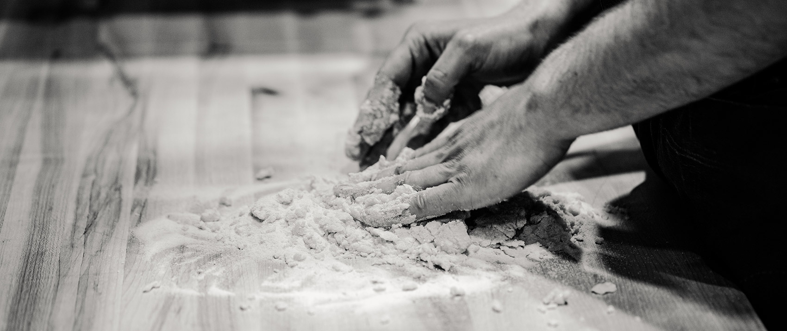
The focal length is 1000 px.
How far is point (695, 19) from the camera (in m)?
0.737
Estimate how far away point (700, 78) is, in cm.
75.2
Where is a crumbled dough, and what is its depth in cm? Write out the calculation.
Position in the image: (372, 244)
Endpoints: (136, 237), (592, 237)
Apparent size = 592 − 136 = 456 px
Actual size ≈ 40.0 cm
Distance from the camera = focal length × actual size / apparent size = 1000 × 40.0 / 456 = 87.7 cm
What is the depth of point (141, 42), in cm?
125.4
